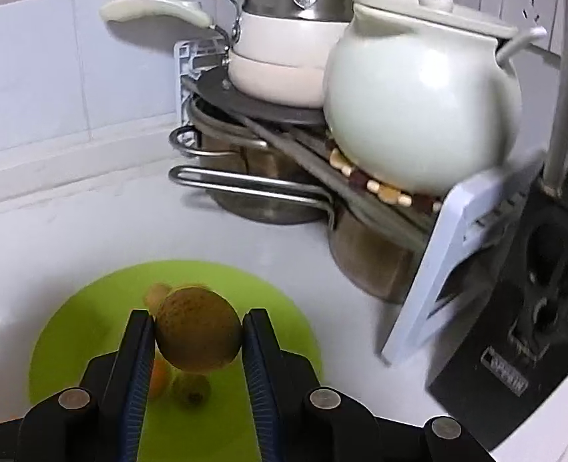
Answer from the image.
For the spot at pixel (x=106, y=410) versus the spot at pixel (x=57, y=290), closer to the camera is the spot at pixel (x=106, y=410).
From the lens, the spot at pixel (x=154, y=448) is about 24 cm away.
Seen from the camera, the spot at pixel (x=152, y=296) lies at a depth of 32 cm.
